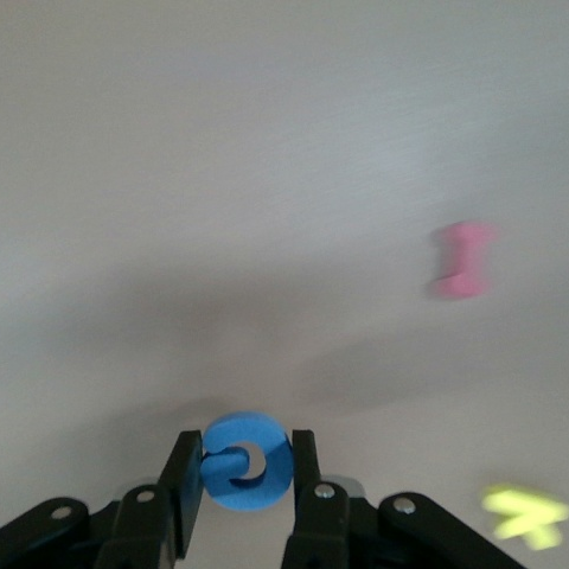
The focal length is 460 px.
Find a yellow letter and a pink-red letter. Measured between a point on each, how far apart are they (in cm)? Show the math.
Yellow letter: pixel (525, 516), depth: about 20.8 cm
Pink-red letter: pixel (462, 262), depth: about 20.4 cm
Difference across the image: about 12.0 cm
Depth difference = 20.8 - 20.4 = 0.4 cm
Distance = sqrt(difference across the image^2 + depth difference^2) = sqrt(12.0^2 + 0.4^2) = 12.0 cm
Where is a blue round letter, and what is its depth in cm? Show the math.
Location: (247, 460)
Edge pixels: (247, 413), (247, 510)
Apparent span = 510 - 413 = 97 px
Physical span: about 3.3 cm
Depth = focal length * physical span / apparent span = 460 * 3.3 / 97 = 15.6 cm
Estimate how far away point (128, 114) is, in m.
0.200
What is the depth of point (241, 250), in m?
0.205
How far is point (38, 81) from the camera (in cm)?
19.9
